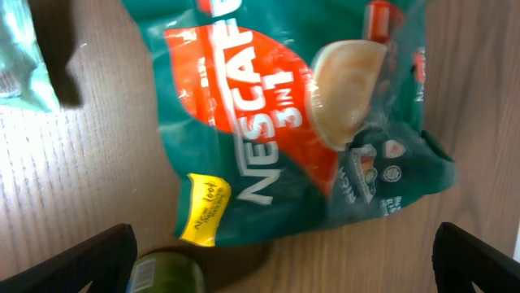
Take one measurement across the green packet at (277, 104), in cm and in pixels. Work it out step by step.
Physical span ≈ 18.5 cm
Edges: (158, 126), (424, 79)
Span in the image = √((424 − 158)² + (126 − 79)²) = 270 px
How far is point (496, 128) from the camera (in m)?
0.29
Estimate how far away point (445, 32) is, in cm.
24.6
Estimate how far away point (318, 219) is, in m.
0.16
